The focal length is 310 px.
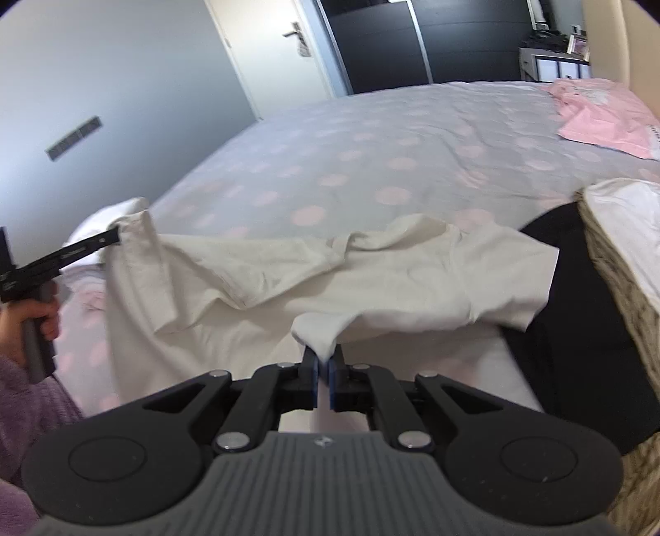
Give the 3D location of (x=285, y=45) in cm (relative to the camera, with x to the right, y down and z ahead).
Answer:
(-33.0, -193.6, 202.6)

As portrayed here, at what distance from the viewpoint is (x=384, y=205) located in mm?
579

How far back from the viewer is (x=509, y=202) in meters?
0.473

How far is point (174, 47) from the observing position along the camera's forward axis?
1.695 meters

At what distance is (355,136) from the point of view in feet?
3.041

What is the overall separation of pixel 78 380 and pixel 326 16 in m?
2.665

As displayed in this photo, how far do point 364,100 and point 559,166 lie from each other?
1.037 metres

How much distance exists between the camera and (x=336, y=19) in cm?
177.8

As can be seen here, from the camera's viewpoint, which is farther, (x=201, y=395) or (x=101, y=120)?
(x=101, y=120)

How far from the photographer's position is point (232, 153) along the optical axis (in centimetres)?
127.0

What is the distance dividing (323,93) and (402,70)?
2.324ft

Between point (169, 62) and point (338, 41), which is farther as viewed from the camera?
point (338, 41)

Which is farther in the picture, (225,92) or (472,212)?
(225,92)

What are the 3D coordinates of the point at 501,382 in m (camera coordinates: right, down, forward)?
(0.185, 0.109, 0.275)

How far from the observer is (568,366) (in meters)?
0.233

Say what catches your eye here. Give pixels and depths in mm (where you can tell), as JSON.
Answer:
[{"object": "cream cotton T-shirt", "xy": [371, 271]}, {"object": "purple fleece sleeve", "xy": [29, 417]}, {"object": "black garment", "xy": [578, 330], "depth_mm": 248}]

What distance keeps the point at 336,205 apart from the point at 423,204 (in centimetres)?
18.2

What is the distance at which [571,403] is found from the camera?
212 millimetres
